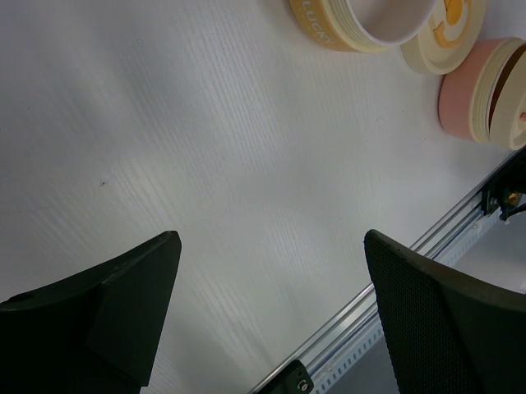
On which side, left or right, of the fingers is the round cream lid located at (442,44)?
Right
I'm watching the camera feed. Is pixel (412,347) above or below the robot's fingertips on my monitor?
Below
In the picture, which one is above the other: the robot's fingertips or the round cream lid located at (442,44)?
The round cream lid located at (442,44)
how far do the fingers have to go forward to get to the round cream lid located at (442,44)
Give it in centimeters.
25.1 cm
